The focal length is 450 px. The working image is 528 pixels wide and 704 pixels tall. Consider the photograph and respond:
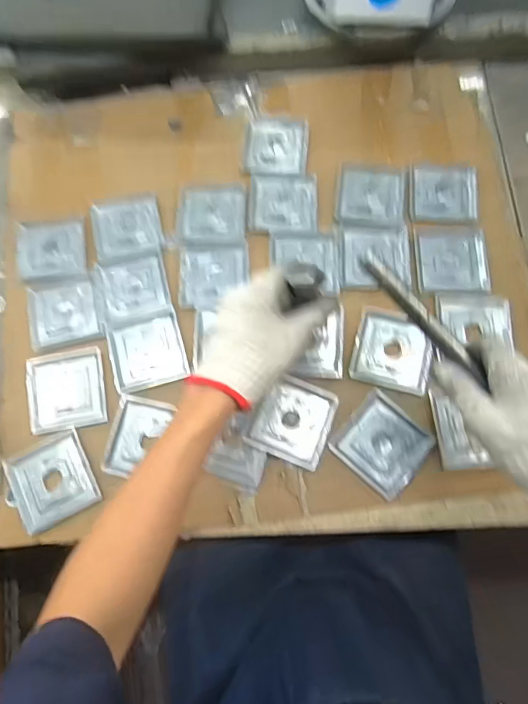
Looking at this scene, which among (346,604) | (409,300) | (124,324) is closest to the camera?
(409,300)

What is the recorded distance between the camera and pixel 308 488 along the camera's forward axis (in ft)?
1.688

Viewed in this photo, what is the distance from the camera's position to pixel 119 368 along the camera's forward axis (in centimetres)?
55.5

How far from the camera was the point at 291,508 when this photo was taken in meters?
0.510

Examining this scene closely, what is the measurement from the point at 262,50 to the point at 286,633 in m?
0.780

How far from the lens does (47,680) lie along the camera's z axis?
29.0 cm

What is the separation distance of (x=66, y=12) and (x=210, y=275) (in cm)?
38.6

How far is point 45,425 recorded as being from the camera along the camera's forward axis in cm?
54.2

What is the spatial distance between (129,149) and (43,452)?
0.431m

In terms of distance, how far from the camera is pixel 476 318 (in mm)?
563

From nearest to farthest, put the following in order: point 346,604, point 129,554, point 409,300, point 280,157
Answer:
point 129,554, point 409,300, point 346,604, point 280,157

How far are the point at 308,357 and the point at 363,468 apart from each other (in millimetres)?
145

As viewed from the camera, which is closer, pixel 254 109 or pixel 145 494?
pixel 145 494

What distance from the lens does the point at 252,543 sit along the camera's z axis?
53.6 cm

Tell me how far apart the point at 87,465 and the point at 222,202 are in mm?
380

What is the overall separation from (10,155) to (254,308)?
49.2 centimetres

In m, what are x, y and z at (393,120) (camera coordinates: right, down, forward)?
(0.187, -0.335, 0.650)

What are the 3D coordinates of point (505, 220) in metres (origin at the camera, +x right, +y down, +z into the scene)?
(0.329, -0.180, 0.614)

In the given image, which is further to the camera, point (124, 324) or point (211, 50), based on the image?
point (211, 50)

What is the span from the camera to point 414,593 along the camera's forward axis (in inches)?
19.84

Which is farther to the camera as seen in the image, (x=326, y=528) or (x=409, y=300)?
(x=326, y=528)

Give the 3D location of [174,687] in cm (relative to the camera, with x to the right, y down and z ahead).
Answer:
(-9.1, 34.1, 45.7)

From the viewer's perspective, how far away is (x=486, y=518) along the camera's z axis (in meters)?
0.499
